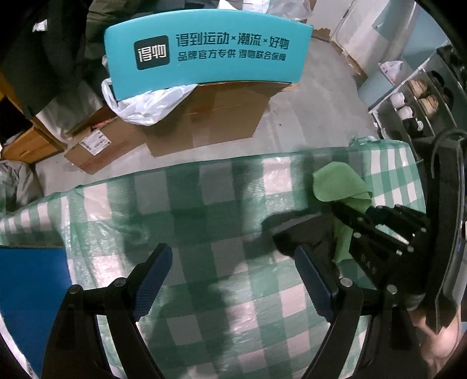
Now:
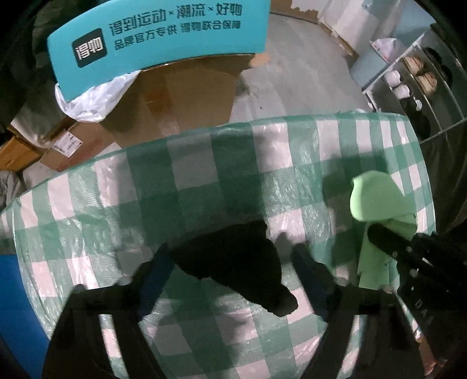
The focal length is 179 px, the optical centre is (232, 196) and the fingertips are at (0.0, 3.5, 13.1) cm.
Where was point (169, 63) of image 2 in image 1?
[223, 83]
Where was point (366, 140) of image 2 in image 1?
[376, 166]
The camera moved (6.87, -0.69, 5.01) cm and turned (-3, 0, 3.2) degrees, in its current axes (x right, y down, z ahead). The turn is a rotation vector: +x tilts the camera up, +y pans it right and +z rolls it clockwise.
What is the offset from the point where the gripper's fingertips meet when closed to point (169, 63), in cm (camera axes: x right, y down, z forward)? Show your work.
In image 1: (223, 83)
Lens distortion: too large to triangulate
Depth ~ 20.6 cm
Right of the camera ~ -9.7 cm
Down from the camera ~ -20.3 cm
From the fingertips = (right, down, depth) - fingertips = (-9.7, -20.3, 20.6) - (0.0, 3.5, 13.1) = (-9.7, -23.8, 7.5) cm
Between the fingers? no
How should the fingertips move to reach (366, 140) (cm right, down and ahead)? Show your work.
In image 1: (376, 166)
Lens distortion: too large to triangulate
Depth ~ 15.0 cm
Right of the camera ~ 14.7 cm
Down from the camera ~ -6.2 cm
From the fingertips = (right, down, depth) - fingertips = (14.7, -6.2, 15.0) - (0.0, 3.5, 13.1) = (14.7, -9.7, 1.9) cm
Between the fingers? no
